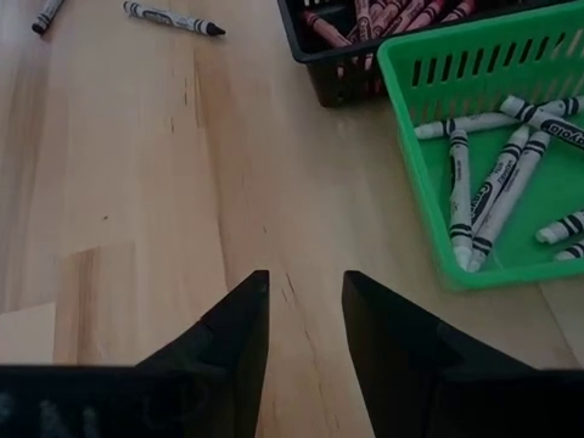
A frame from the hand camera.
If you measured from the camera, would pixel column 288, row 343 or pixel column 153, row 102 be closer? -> Pretty sure it's pixel column 288, row 343.
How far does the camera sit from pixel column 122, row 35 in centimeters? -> It's about 29.0 centimetres away.
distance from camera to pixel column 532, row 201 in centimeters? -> Depth: 19.3 centimetres.
